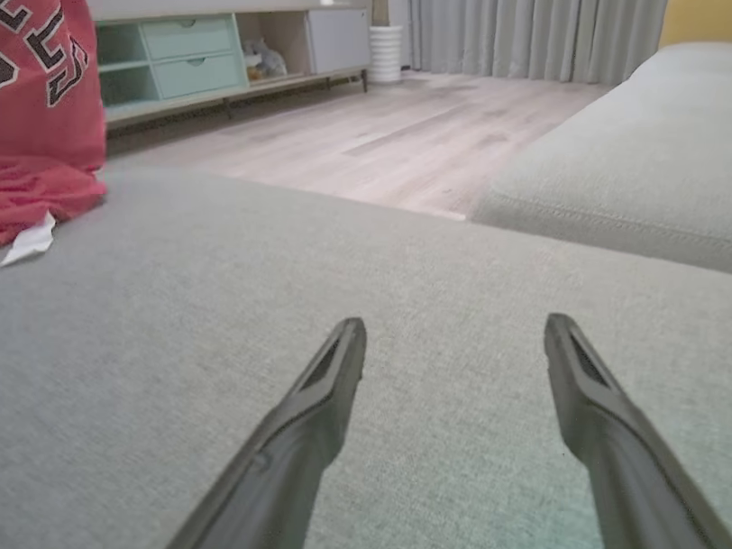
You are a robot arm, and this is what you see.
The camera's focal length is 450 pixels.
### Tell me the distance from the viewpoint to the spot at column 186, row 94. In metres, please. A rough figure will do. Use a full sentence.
Relative to the camera, the spot at column 186, row 94 sits at a depth of 2.10 m.

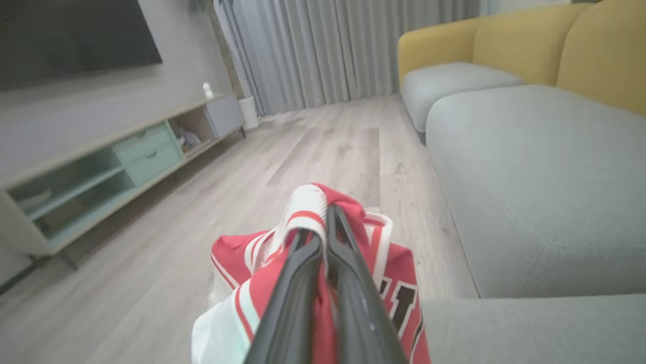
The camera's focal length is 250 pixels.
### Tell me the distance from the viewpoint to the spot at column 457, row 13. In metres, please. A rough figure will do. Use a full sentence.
Relative to the camera, the spot at column 457, row 13 sits at a depth of 2.69 m.

